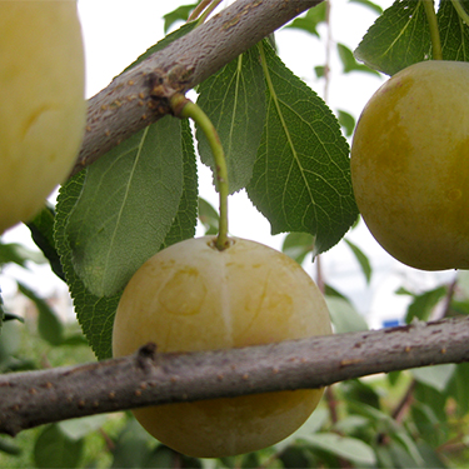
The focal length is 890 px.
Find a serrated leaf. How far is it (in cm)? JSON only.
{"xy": [108, 305], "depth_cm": 20.4}
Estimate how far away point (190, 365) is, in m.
0.151
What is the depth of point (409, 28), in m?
0.230
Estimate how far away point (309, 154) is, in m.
0.233
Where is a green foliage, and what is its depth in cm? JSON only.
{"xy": [302, 160], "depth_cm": 23.4}
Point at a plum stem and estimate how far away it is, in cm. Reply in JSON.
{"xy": [218, 158], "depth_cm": 16.6}
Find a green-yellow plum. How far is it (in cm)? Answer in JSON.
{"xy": [220, 319], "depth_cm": 16.2}
